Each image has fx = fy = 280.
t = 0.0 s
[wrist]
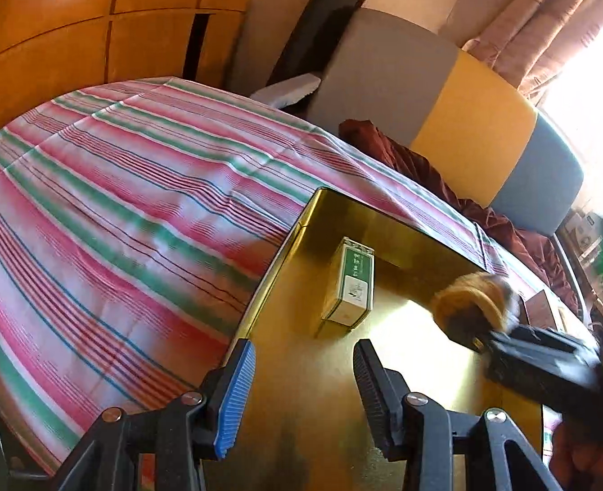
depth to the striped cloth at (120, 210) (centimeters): 23
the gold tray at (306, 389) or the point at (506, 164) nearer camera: gold tray at (306, 389)
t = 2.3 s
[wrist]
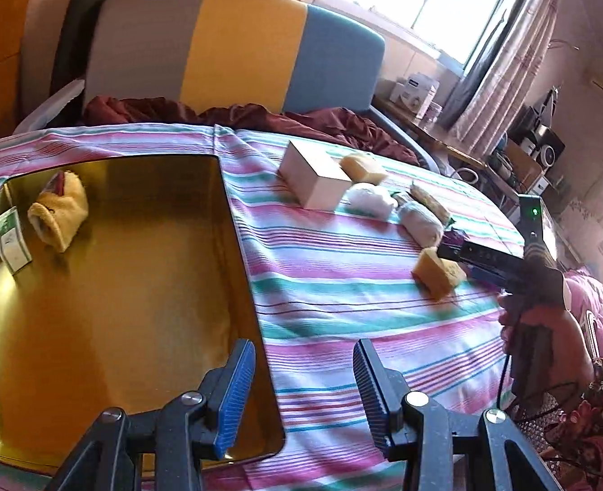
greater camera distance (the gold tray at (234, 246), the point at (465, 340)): point at (465, 340)
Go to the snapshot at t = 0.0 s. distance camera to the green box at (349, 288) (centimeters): 20
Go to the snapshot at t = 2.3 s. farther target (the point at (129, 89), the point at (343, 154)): point at (129, 89)
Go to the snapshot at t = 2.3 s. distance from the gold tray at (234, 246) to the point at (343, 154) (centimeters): 40
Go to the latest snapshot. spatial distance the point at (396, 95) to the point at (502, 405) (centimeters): 150
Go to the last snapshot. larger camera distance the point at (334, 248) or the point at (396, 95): point at (396, 95)
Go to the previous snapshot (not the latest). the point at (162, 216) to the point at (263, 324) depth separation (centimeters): 4
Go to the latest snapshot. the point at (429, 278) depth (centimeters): 31
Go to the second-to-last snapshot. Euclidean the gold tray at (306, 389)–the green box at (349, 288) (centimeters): 8
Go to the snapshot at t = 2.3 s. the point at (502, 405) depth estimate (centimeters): 23
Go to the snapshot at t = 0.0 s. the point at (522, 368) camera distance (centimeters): 9
